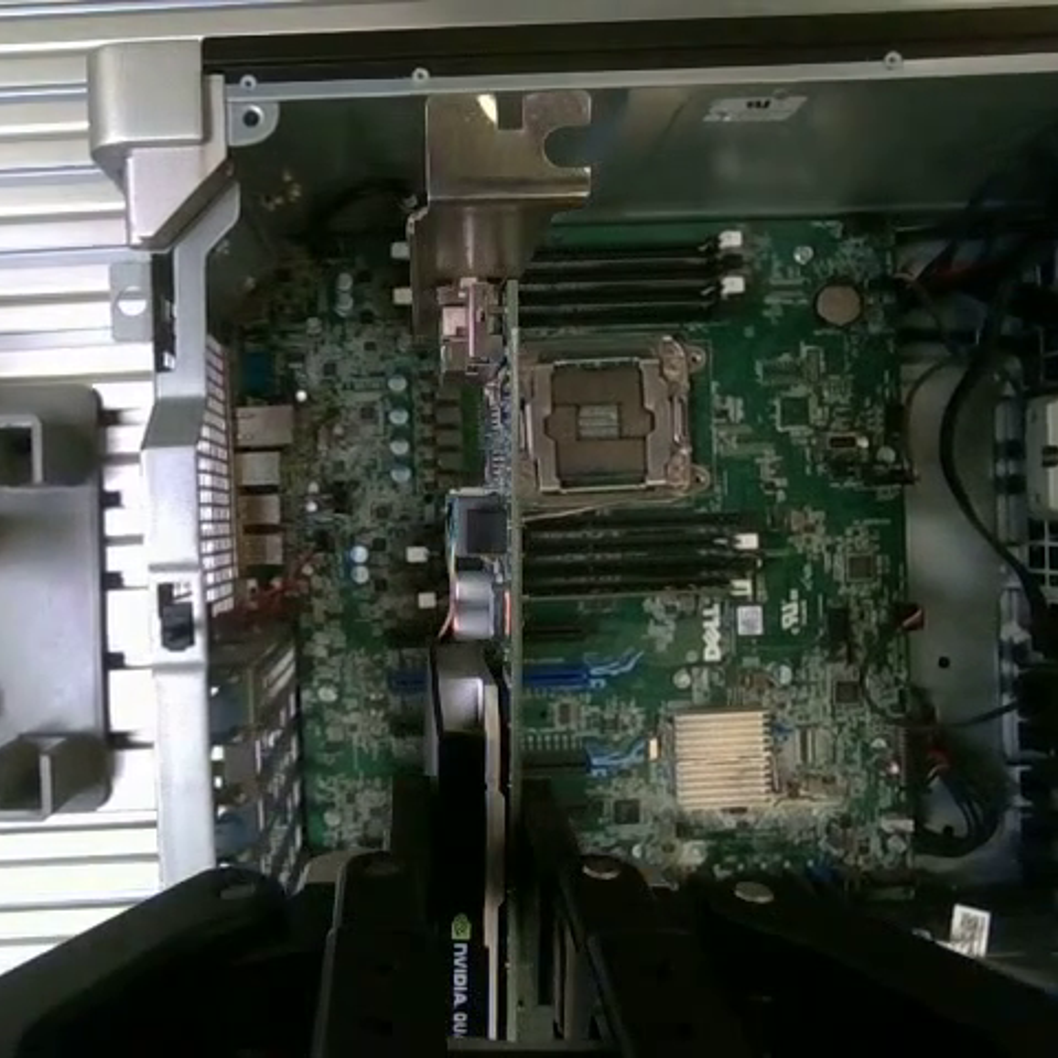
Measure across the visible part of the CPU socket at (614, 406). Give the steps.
Actual size ~ 6.5 cm
Edges: (613, 348), (616, 491)
Size in pixels = sqrt((616 - 613)**2 + (491 - 348)**2) = 143 px
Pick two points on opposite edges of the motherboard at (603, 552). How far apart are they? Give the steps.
Actual size ~ 29.8 cm
Edges: (254, 560), (902, 546)
Size in pixels = sqrt((902 - 254)**2 + (560 - 546)**2) = 648 px
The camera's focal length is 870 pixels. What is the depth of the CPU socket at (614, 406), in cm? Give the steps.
Distance = focal length * actual size / size in pixels = 870 * 6.5 / 143 = 39.5 cm
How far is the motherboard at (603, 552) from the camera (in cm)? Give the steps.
Distance = focal length * actual size / size in pixels = 870 * 29.8 / 648 = 40.0 cm
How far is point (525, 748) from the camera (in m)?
0.40
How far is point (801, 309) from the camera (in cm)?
39.9
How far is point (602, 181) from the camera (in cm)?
35.7
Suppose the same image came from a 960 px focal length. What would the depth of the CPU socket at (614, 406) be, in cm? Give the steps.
Distance = focal length * actual size / size in pixels = 960 * 6.5 / 143 = 43.6 cm
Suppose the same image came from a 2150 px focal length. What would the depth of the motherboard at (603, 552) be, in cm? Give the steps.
Distance = focal length * actual size / size in pixels = 2150 * 29.8 / 648 = 98.9 cm
